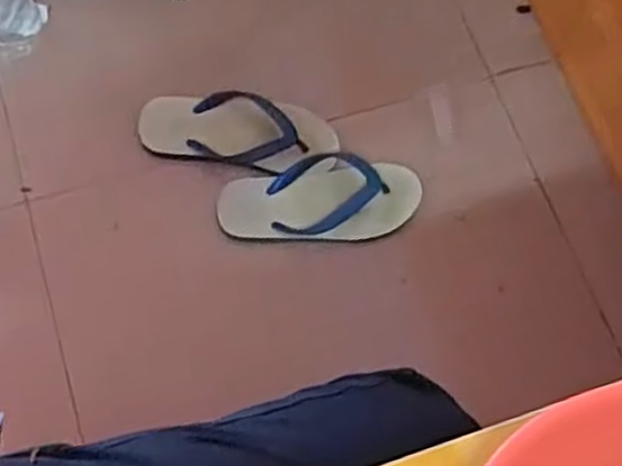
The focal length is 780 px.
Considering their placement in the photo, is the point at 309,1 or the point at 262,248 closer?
the point at 262,248

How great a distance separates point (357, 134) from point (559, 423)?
0.664 metres

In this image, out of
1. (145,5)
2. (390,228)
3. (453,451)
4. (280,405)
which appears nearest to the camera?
(453,451)

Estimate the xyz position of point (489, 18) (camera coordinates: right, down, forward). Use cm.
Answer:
(24.4, -29.3, 108.0)

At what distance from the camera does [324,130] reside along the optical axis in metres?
0.927

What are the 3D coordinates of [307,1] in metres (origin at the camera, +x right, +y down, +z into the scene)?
(-0.005, -0.304, 1.034)

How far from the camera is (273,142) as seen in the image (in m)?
0.895

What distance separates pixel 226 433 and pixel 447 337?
1.659 ft

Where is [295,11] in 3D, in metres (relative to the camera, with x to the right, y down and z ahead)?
(-0.021, -0.292, 1.037)

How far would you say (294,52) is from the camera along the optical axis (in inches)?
41.13

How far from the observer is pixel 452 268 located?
0.916m

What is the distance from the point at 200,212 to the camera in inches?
35.58

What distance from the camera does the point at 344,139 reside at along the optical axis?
95.8 cm

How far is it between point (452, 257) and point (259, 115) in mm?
280

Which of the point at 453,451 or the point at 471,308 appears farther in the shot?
the point at 471,308

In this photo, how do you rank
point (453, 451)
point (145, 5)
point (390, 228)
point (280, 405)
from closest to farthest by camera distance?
point (453, 451), point (280, 405), point (390, 228), point (145, 5)

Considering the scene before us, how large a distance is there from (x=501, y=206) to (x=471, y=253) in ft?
0.209

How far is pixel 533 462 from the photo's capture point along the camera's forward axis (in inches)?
12.91

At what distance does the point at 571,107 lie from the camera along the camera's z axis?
99.9cm

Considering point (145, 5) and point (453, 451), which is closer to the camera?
point (453, 451)

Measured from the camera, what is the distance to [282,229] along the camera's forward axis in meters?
0.888

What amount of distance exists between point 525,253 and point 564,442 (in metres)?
0.594

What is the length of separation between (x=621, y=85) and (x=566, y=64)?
0.084 meters
